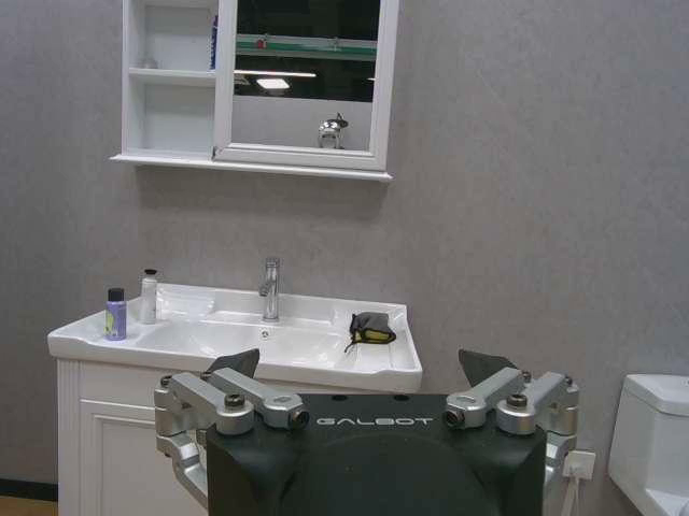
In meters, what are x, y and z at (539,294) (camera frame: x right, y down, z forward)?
(0.610, 0.104, 1.269)

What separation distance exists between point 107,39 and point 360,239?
97.4cm

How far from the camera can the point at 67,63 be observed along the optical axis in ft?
4.188

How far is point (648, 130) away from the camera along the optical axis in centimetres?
118.3

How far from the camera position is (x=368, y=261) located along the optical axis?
1.293 metres

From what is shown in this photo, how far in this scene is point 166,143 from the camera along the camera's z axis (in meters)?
1.283

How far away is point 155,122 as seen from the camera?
1277 millimetres

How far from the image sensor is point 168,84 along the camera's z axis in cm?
124.2

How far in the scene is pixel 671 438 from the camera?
3.662 ft

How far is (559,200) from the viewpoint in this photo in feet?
4.027

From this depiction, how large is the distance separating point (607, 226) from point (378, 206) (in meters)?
0.677

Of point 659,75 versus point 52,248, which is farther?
point 52,248

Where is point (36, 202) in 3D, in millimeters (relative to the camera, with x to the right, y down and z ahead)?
(-977, -185, 1344)

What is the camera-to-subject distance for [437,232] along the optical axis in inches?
49.84

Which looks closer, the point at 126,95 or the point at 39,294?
the point at 126,95

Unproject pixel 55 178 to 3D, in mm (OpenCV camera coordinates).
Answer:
(-904, -259, 1328)

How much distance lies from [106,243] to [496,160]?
4.071ft

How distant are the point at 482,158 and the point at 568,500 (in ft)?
3.679

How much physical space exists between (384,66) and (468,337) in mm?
830

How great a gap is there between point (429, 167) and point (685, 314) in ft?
2.909
